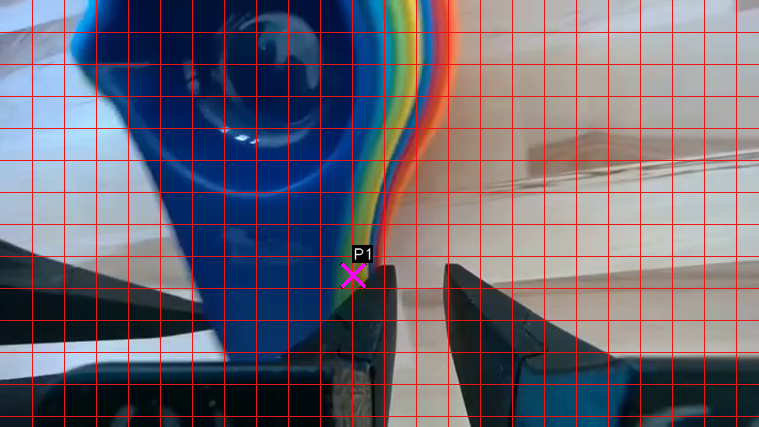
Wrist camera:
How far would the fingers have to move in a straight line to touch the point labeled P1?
2.2 cm
